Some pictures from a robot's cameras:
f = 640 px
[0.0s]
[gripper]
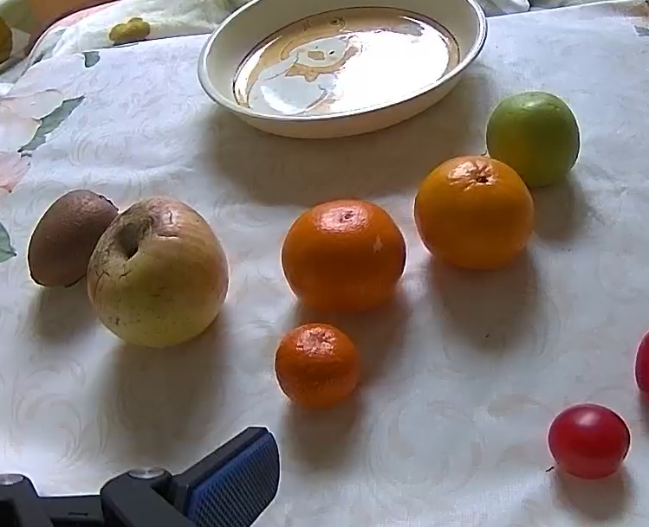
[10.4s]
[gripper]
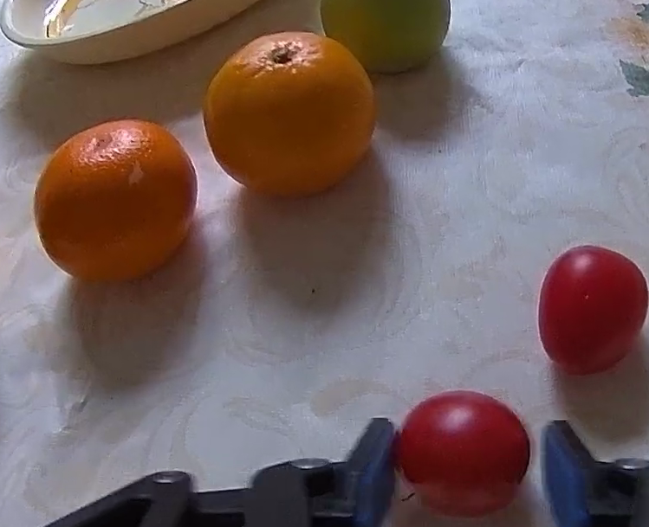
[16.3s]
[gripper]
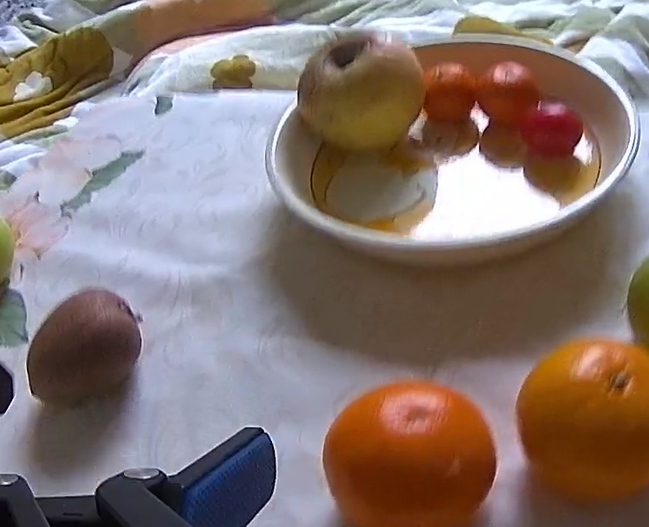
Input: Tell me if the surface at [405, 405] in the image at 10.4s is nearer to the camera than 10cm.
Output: No.
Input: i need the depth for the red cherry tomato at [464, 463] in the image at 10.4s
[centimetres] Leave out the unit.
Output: 12.4
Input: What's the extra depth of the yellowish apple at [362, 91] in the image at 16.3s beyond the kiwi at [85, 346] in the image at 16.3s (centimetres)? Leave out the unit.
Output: 5.5
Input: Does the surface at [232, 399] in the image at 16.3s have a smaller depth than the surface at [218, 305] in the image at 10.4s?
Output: No.
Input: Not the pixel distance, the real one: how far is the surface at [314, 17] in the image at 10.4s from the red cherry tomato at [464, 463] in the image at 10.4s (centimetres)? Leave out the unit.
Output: 22.6
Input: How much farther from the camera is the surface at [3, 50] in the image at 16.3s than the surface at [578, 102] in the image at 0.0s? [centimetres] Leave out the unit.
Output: 65.0
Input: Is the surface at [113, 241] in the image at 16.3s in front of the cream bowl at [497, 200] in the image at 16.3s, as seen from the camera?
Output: No.
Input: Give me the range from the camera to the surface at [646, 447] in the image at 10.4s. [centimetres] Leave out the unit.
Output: 14.7
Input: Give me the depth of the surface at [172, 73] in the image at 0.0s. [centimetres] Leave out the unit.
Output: 49.5
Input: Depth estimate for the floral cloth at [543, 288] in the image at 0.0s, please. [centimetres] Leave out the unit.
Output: 30.2
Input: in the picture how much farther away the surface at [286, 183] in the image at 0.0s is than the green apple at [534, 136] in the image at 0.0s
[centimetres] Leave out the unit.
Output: 6.1
